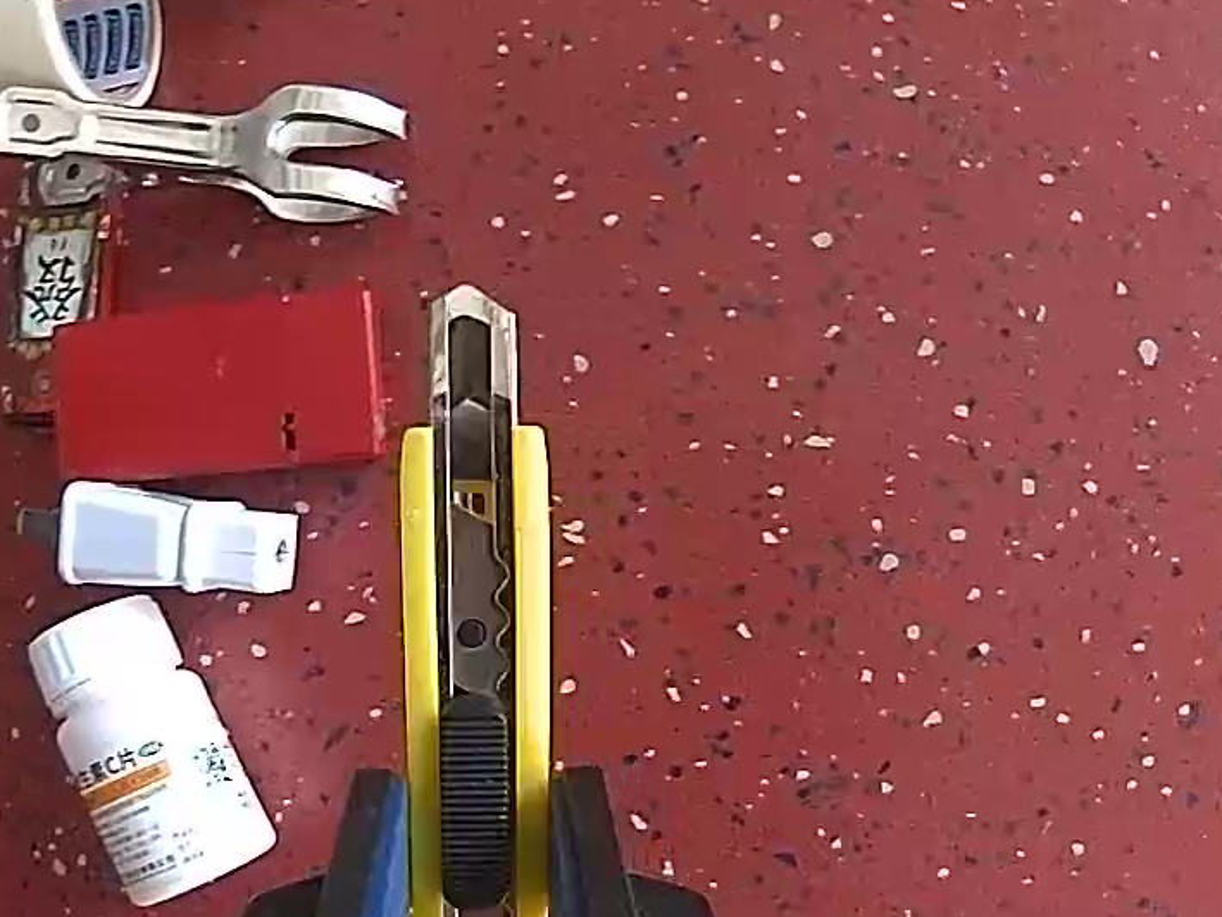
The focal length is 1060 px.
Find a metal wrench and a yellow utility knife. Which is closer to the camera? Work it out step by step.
Metal wrench: pixel (212, 147), depth ≈ 19.5 cm
Yellow utility knife: pixel (474, 729), depth ≈ 11.8 cm
Depths: 11.8 < 19.5
Answer: yellow utility knife
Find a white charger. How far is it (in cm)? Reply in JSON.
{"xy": [173, 543], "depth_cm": 19.2}
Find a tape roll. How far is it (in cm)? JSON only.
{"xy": [49, 14], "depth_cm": 17.8}
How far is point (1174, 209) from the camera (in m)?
0.179
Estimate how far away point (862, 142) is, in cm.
19.3
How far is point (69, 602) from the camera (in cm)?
22.9
